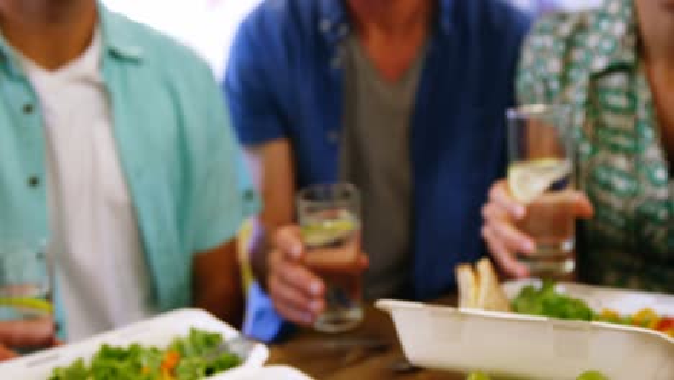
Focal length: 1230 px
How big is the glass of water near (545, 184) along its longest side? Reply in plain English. It comes to about 0.18 metres.
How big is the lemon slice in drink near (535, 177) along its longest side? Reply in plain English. It comes to about 0.06 metres.
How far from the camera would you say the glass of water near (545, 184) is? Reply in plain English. About 1.22 metres.
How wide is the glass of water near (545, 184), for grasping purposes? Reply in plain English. Probably around 0.06 metres.
